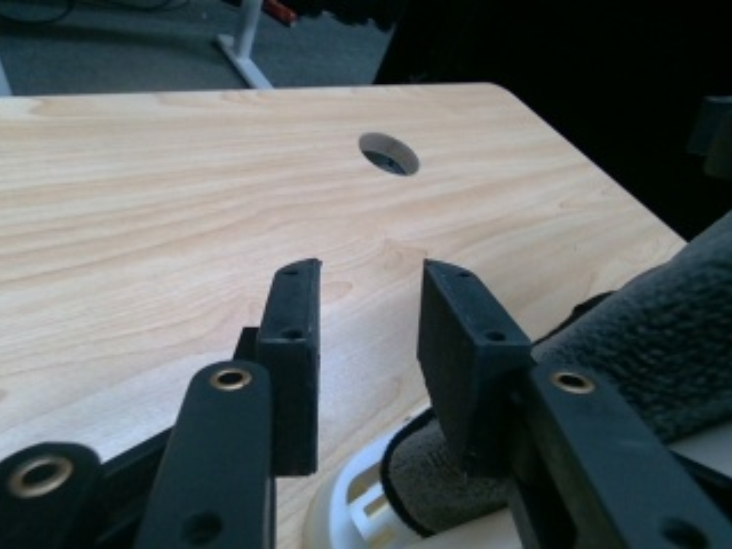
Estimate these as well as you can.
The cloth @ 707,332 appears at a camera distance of 96 millimeters.
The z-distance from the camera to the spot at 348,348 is 243 millimeters.
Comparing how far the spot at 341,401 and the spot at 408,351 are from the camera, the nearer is the spot at 341,401.
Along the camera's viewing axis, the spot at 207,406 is 63 millimeters out.
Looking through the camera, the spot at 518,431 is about 75 millimeters away.
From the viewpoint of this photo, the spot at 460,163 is 411 millimeters away.
